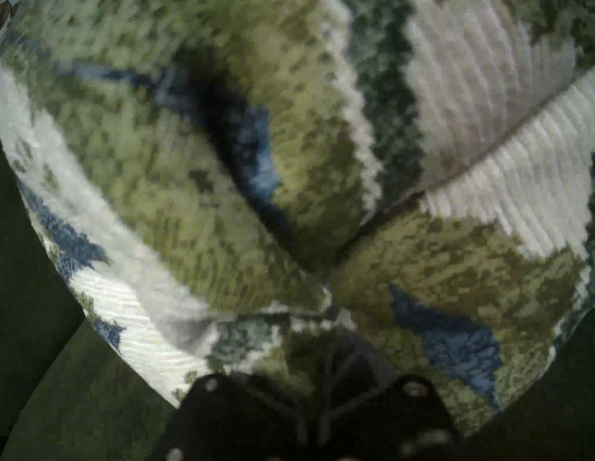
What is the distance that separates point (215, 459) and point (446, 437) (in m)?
0.051

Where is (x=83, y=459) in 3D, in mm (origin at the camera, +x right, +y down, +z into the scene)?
(-141, 144, 144)

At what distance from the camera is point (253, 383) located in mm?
77

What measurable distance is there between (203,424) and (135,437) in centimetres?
12.6

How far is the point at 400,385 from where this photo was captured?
71 millimetres

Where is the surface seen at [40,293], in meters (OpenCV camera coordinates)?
(-0.359, 0.082, 0.353)

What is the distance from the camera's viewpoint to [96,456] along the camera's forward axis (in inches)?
5.57

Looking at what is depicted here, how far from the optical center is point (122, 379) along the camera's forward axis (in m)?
0.192

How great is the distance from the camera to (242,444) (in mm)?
58

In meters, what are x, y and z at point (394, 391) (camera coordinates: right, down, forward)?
(0.025, 0.042, 0.069)

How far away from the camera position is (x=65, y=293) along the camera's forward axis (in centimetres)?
37.3

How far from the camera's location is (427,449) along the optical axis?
0.169ft

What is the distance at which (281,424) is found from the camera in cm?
6.3

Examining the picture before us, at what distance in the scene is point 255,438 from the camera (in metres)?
0.059
